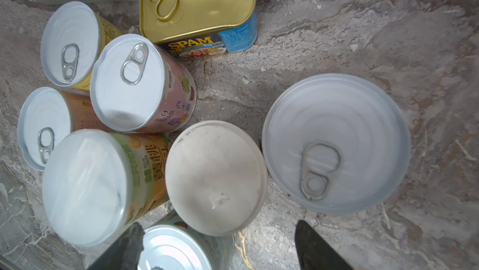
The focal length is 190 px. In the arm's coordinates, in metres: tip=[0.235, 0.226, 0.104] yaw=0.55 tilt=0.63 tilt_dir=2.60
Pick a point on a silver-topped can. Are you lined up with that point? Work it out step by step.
Silver-topped can: pixel (174, 262)
Going straight down, the gripper lands at: (224, 218)
Offset right in the picture ≈ -0.042 m
Offset up in the picture ≈ -0.038 m
Picture right, in the arm's axes = (cos(yaw), sin(yaw)) = (cos(0.55), sin(0.55)) = (0.853, 0.523)
Picture up, in the arm's axes = (-sin(yaw), cos(yaw)) = (-0.523, 0.853)
Move = offset right · picture right + offset up · picture up = -0.042 · (0.853, 0.523) + (-0.038) · (-0.523, 0.853) = (-0.016, -0.054) m
Target = tip + move = (0.235, 0.226) + (-0.016, -0.054) = (0.219, 0.172) m
Length of the move = √((-0.016)² + (-0.054)²) = 0.056 m
Lined up (within 0.02 m)? 0.056 ≥ 0.02, so no
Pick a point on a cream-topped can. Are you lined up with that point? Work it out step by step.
Cream-topped can: pixel (215, 176)
Going straight down, the gripper lands at: (224, 218)
Offset right in the picture ≈ -0.006 m
Offset up in the picture ≈ 0.023 m
Picture right, in the arm's axes = (cos(yaw), sin(yaw)) = (cos(0.55), sin(0.55)) = (0.853, 0.523)
Picture up, in the arm's axes = (-sin(yaw), cos(yaw)) = (-0.523, 0.853)
Move = offset right · picture right + offset up · picture up = -0.006 · (0.853, 0.523) + 0.023 · (-0.523, 0.853) = (-0.017, 0.016) m
Target = tip + move = (0.235, 0.226) + (-0.017, 0.016) = (0.218, 0.242) m
Length of the move = √((-0.017)² + 0.016²) = 0.023 m
Lined up (within 0.02 m)? 0.023 ≥ 0.02, so no
